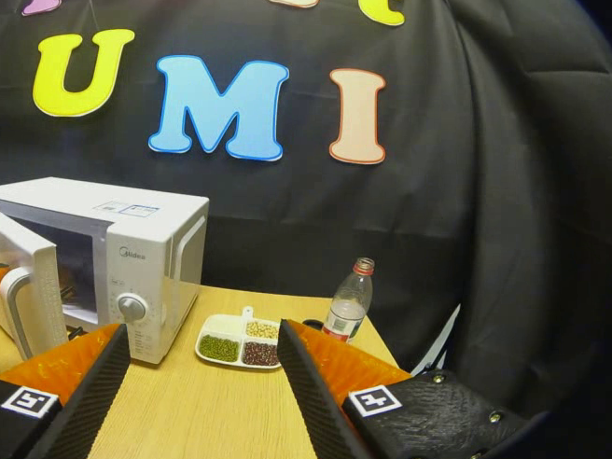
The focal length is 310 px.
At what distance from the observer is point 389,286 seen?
82.5cm

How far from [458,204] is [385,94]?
396 millimetres

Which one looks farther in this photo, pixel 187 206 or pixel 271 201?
pixel 271 201

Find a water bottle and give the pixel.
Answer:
[349,309]

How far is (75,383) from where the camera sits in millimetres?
70

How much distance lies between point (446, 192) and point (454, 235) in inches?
5.50

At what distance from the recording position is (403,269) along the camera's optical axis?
818 mm

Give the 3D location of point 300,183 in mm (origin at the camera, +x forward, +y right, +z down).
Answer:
(733, -10, -127)

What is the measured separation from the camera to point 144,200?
0.461 meters

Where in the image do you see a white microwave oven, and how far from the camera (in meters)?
(156,234), 0.307 meters

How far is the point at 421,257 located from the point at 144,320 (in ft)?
2.373

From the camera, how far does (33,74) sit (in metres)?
0.476

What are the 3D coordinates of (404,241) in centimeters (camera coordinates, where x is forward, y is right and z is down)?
(80.1, 27.6, 4.0)

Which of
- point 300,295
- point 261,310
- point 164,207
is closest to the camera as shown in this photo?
point 164,207

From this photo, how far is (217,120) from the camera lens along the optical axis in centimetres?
65.8

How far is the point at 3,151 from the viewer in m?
0.514

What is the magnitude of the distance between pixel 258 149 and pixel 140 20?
21.95 inches

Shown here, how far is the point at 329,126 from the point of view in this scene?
71.8 cm

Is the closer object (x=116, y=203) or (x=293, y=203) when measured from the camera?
(x=116, y=203)
